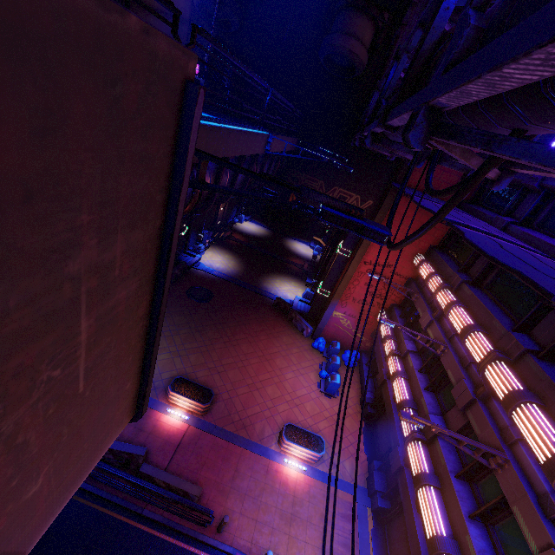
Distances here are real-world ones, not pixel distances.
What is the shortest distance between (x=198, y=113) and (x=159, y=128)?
0.24 m

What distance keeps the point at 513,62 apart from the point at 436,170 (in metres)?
17.3

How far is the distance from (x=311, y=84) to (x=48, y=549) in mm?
24121

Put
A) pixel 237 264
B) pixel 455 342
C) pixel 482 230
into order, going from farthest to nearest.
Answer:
pixel 237 264 → pixel 455 342 → pixel 482 230

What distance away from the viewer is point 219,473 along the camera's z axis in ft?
39.6

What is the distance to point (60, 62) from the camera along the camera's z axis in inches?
29.0

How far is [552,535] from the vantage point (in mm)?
6352

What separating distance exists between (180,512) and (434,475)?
949 cm

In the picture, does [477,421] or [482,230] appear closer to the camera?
[482,230]

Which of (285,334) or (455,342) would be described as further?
(285,334)

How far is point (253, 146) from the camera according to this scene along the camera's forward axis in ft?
28.2

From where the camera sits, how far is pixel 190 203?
21.9ft

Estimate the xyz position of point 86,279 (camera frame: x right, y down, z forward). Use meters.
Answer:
(-0.81, 0.01, 1.17)

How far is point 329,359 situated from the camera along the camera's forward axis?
19.9m

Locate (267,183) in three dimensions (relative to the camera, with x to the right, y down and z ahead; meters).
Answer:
(-0.10, -0.91, 2.68)

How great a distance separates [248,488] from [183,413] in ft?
14.8

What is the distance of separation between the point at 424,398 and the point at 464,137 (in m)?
13.0

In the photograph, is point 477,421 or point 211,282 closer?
point 477,421

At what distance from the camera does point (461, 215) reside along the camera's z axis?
1041cm

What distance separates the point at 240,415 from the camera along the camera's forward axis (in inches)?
576

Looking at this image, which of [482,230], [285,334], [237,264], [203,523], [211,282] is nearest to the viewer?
[482,230]

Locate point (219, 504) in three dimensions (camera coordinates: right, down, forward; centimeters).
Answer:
(-232, 912, 1116)

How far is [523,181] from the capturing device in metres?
11.6
